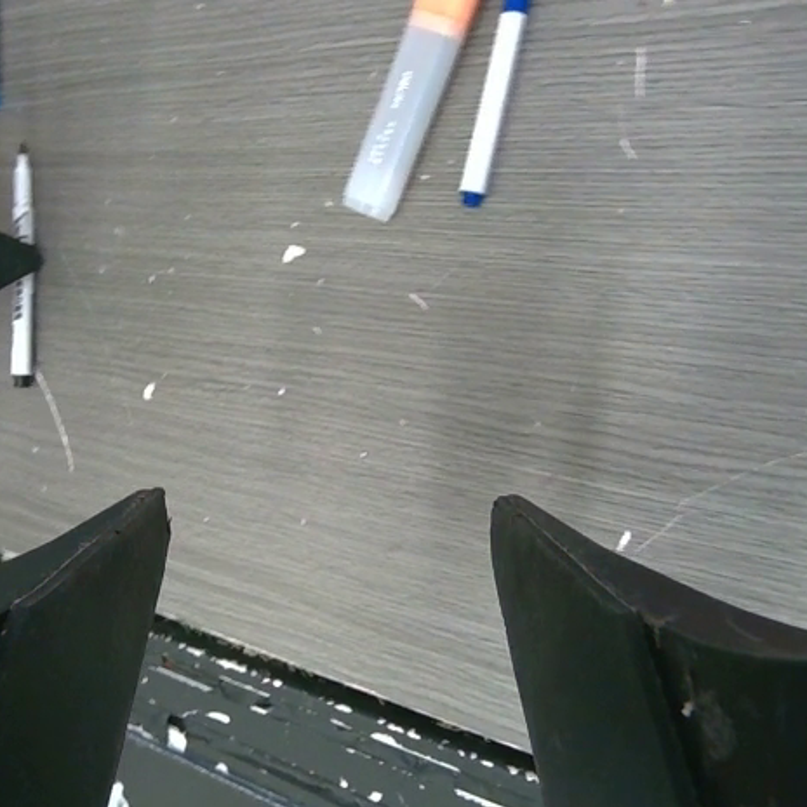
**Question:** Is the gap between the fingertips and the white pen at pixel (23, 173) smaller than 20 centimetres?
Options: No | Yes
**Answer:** No

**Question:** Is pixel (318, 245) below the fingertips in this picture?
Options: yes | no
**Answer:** no

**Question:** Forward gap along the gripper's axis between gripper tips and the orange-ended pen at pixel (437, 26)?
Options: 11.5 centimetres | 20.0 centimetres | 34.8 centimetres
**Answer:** 20.0 centimetres

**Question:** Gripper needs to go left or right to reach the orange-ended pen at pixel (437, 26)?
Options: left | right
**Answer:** right

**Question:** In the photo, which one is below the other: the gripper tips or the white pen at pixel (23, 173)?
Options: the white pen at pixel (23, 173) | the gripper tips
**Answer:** the gripper tips

